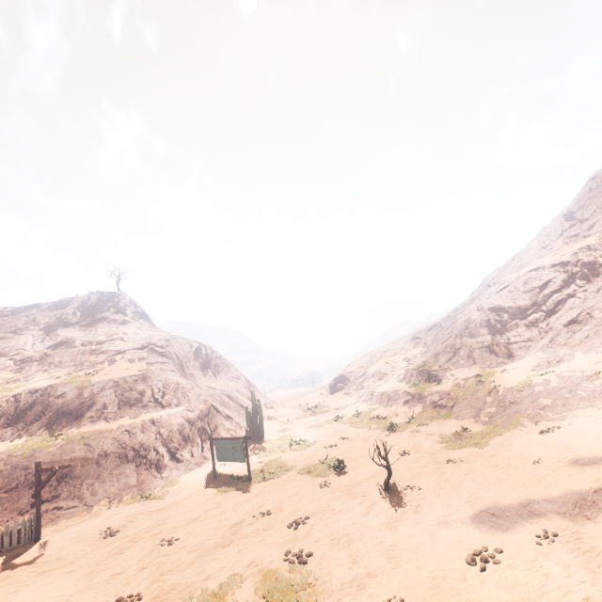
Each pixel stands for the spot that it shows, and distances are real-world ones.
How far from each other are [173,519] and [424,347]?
115ft

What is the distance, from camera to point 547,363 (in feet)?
60.8

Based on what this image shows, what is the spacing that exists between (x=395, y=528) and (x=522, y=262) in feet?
129

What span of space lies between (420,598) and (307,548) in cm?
360

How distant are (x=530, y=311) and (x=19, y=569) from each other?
32699mm

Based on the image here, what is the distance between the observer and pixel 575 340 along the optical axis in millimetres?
18469

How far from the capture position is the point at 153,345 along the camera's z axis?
3384cm

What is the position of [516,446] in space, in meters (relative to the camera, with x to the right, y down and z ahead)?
(9.25, 6.23, 12.90)

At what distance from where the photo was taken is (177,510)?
531 inches

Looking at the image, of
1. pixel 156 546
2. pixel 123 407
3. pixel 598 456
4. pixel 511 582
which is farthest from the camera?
pixel 123 407

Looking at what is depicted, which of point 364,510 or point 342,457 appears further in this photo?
point 342,457

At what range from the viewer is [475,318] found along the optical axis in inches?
1153

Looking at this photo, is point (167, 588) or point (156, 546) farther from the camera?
point (156, 546)

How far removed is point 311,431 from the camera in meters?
25.3

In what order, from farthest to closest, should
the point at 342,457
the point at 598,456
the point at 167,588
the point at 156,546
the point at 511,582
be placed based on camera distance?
1. the point at 342,457
2. the point at 156,546
3. the point at 598,456
4. the point at 167,588
5. the point at 511,582

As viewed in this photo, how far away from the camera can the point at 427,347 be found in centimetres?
3666

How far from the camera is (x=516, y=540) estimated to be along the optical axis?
24.0ft

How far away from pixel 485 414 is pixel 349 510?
447 inches

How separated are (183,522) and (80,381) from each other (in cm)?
1652

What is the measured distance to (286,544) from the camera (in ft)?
30.5

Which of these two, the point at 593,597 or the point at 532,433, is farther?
the point at 532,433

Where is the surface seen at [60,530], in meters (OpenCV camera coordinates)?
(-10.36, 9.91, 12.98)

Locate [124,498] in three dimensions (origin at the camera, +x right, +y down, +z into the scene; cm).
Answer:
(-888, 992, 1516)
